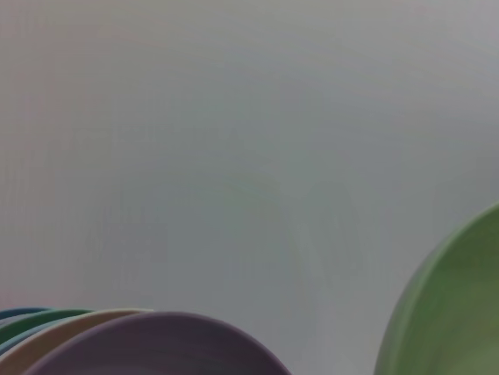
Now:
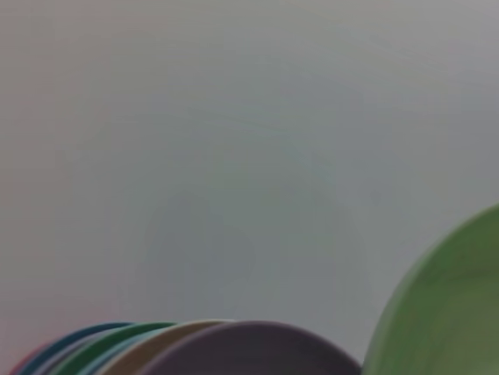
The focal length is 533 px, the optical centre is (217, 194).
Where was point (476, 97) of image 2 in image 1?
[419, 108]
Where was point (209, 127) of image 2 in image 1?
[153, 112]
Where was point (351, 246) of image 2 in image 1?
[287, 244]
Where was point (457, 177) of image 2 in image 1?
[394, 184]
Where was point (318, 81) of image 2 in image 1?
[268, 76]
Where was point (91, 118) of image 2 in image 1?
[27, 90]
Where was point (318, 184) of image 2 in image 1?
[260, 180]
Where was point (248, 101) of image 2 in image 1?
[196, 89]
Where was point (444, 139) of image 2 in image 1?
[385, 145]
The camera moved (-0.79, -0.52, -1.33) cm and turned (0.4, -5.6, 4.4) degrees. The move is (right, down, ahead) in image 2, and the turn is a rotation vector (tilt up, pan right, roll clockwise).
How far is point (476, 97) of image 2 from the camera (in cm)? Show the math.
Match in image 1: (419, 108)
Lens distortion: small
Corrected for the turn = (419, 108) rotated by (-0.4, 5.6, -4.4) degrees = (473, 90)
Shift in y = 90 − 97 = -7 px, too small to triangulate
Depth by eye ≈ 56.4 cm
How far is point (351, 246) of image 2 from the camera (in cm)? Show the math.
Match in image 1: (287, 244)
Lens distortion: small
Corrected for the turn = (287, 244) rotated by (-0.4, 5.6, -4.4) degrees = (345, 241)
Shift in x = 345 − 351 = -6 px, too small to triangulate
Depth by eye ≈ 50.5 cm
